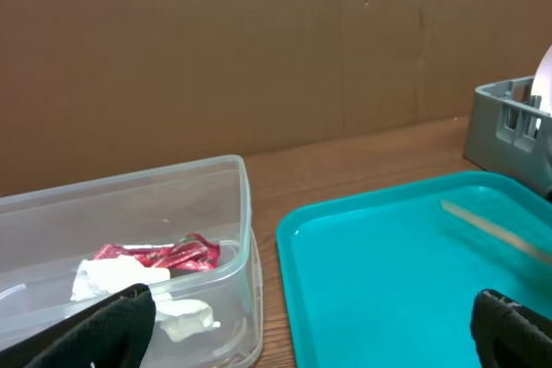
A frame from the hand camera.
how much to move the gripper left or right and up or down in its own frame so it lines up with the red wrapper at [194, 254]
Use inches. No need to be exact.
Left by 5 in / down by 5 in
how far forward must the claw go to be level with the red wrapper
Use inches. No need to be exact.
8 in
